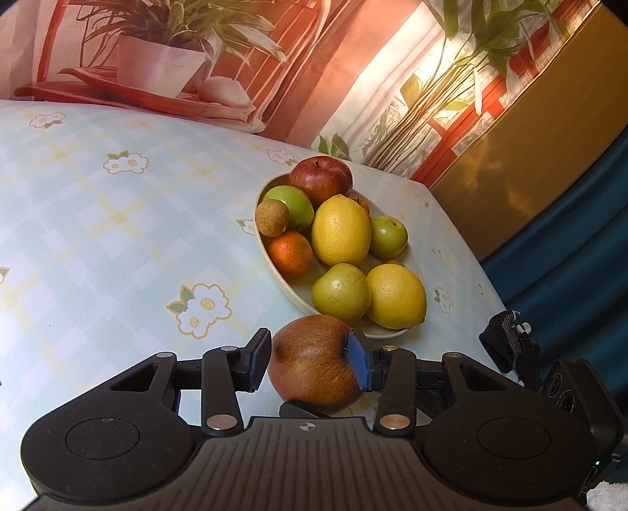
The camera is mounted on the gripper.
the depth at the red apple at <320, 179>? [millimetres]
~262 millimetres
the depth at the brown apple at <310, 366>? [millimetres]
~135 millimetres
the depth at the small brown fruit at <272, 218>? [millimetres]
~212 millimetres
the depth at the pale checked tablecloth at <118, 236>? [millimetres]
~185 millimetres
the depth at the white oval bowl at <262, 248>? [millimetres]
~214 millimetres
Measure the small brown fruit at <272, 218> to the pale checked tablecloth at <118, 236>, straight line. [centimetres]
~11.8 centimetres
